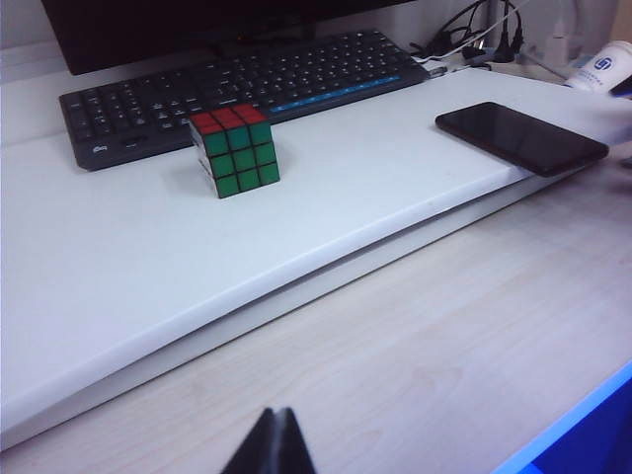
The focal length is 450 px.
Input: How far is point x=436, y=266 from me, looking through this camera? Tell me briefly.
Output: It's about 357 mm away.
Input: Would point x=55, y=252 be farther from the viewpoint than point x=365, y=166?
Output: No
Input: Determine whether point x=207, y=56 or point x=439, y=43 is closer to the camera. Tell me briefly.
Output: Point x=207, y=56, I think.
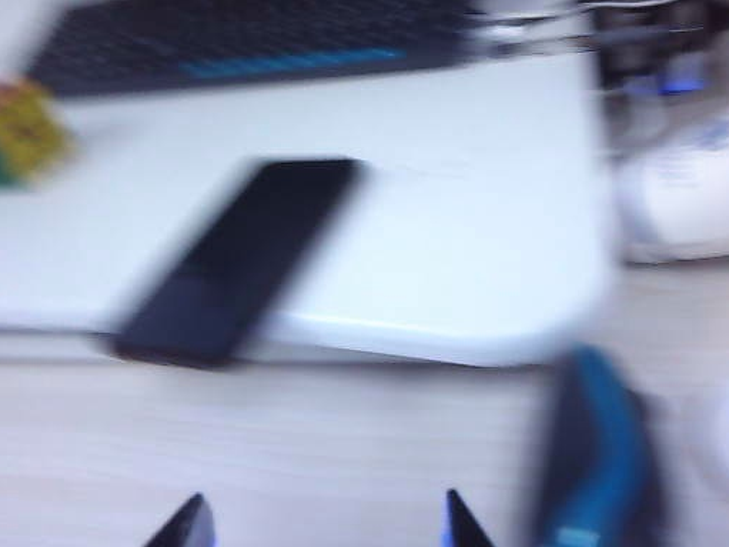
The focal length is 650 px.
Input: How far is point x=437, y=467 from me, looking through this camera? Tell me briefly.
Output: It's about 278 mm away.
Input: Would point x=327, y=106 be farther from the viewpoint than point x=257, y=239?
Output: Yes
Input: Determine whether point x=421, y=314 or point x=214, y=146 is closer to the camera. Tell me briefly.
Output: Point x=421, y=314, I think.
